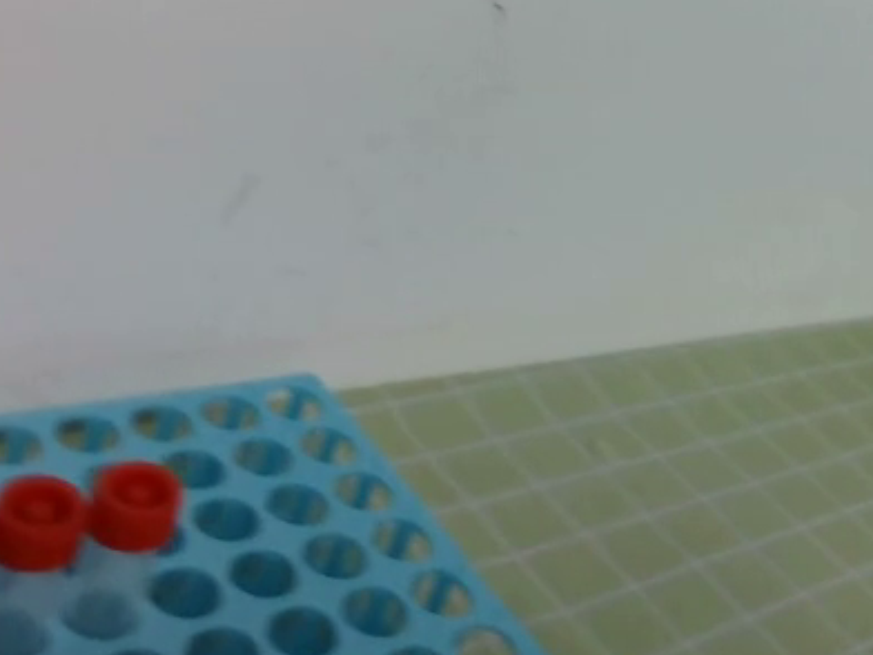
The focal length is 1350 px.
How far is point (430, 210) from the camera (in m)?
0.702
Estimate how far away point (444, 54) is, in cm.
65.4
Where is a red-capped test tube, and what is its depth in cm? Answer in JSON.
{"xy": [136, 493], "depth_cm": 45.7}
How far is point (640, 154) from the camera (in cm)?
78.1
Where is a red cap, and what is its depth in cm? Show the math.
Location: (38, 520)
Endpoints: (30, 570), (45, 478)
Size in the image = sqrt((45 - 30)^2 + (570 - 478)^2) = 93 px
Real size ≈ 3.1 cm
Distance = focal length * real size / size in the image = 1350 * 3.1 / 93 = 45.0 cm
